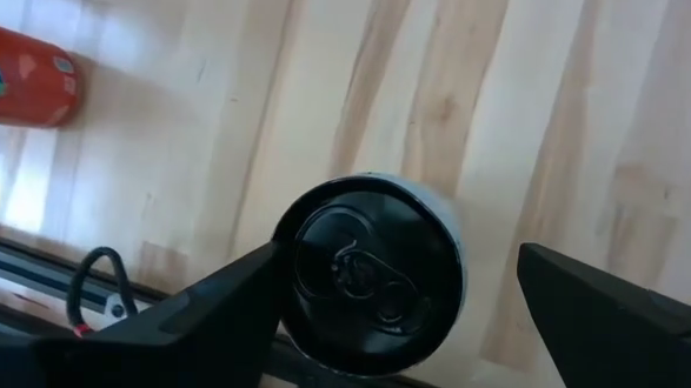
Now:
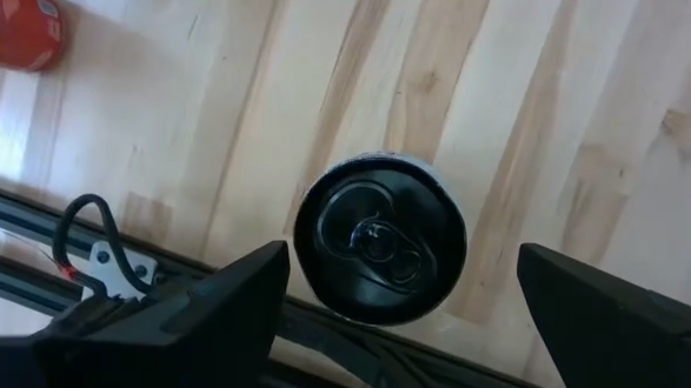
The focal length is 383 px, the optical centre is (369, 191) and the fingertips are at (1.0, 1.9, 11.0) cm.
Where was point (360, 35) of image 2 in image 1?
[370, 67]
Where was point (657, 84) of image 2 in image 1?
out of view
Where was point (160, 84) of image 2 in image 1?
[172, 130]
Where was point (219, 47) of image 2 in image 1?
[228, 89]
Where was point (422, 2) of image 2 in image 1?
[431, 29]
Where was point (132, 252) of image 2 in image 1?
[144, 303]
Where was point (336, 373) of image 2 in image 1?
out of view
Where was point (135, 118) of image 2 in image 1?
[149, 165]
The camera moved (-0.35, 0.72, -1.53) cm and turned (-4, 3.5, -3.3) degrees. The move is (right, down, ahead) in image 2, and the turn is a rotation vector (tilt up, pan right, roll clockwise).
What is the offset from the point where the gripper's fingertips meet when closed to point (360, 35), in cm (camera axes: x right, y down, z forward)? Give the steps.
In image 1: (370, 67)
Lens distortion: small
Corrected for the turn = (370, 67) rotated by (4, -3.5, 3.3) degrees = (354, 36)
Shift in x = 354 − 360 = -6 px, too small to triangulate
Estimated depth ≈ 26.3 cm
Right of the camera = (x − centre x) × depth / focal length = (360 − 369) × 26.3 / 383 = -0.6 cm
Down from the camera = (y − centre y) × depth / focal length = (35 − 191) × 26.3 / 383 = -10.7 cm
Offset = (right, down, depth) − fingertips = (-0.6, -10.7, 26.3) − (1.0, 1.9, 11.0) = (-1.6, -12.6, 15.3) cm
Would closing now pinch that exact spot? no
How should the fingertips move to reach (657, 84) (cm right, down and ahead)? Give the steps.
In image 1: out of view, so can't triangulate
Estimated depth ≈ 24.8 cm
Right of the camera ≈ 18.9 cm
Down from the camera ≈ -7.1 cm
Offset = (right, down, depth) − fingertips = (18.9, -7.1, 24.8) − (1.0, 1.9, 11.0) = (17.9, -9.0, 13.8) cm
Would closing now pinch that exact spot? no
